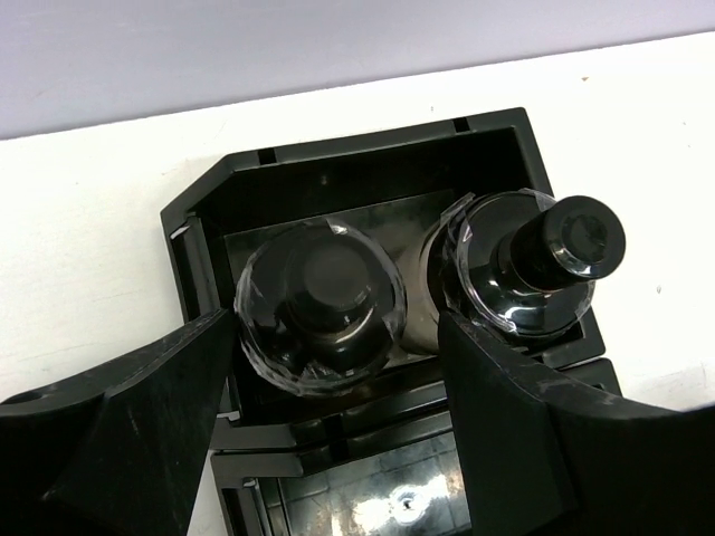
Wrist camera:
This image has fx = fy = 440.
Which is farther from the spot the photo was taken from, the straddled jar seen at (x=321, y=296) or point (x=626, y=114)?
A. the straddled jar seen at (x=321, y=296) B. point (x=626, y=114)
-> B
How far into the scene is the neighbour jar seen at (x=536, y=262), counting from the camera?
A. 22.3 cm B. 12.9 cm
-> B
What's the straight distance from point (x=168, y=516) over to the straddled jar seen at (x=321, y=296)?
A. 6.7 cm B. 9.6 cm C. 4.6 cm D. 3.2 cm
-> A
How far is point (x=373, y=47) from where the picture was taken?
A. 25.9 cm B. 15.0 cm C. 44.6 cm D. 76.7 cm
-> A
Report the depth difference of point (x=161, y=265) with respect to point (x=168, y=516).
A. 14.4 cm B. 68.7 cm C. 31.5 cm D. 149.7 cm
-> A
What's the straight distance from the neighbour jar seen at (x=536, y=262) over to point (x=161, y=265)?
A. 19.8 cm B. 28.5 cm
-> A
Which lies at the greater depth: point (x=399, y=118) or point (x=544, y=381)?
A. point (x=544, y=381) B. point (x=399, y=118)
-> B
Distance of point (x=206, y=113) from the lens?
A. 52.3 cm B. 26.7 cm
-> B
